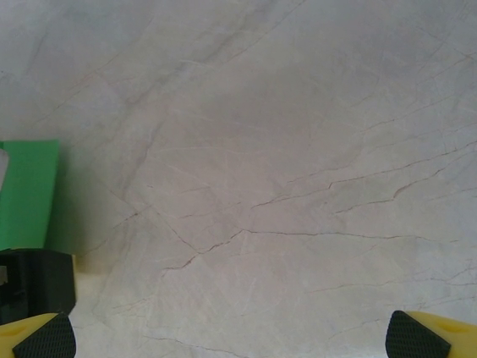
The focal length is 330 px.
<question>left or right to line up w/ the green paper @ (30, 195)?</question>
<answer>left</answer>
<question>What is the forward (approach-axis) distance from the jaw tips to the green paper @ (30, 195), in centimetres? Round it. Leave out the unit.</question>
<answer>18</answer>
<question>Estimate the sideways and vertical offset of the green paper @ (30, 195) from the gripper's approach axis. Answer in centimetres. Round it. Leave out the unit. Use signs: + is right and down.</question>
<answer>-17, 4</answer>
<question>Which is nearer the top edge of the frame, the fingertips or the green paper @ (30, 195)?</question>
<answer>the green paper @ (30, 195)</answer>
